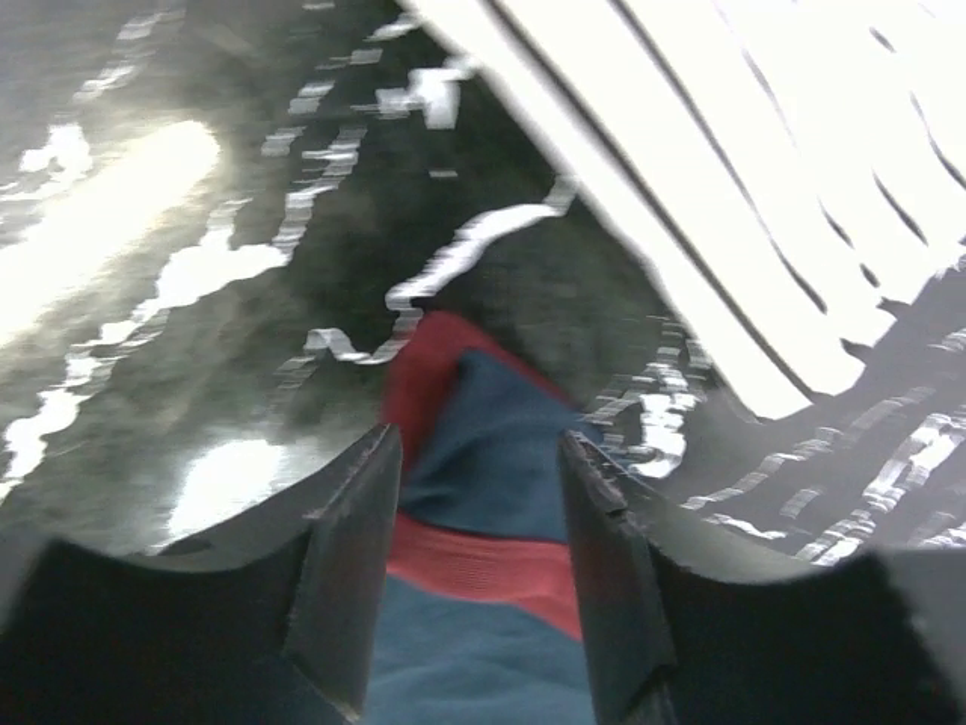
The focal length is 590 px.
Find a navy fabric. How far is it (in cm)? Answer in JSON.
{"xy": [485, 476], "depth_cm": 17.7}
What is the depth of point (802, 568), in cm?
7.2
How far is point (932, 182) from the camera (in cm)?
16.1
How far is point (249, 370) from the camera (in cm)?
15.4
